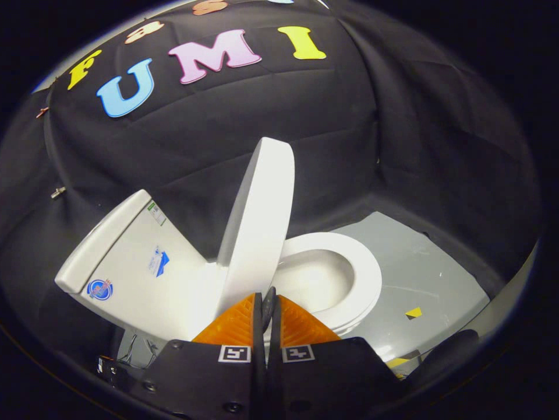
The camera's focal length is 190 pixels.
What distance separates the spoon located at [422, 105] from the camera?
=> Not in view.
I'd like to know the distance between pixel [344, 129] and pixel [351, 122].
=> Around 0.064m.
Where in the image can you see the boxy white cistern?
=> [134, 262]
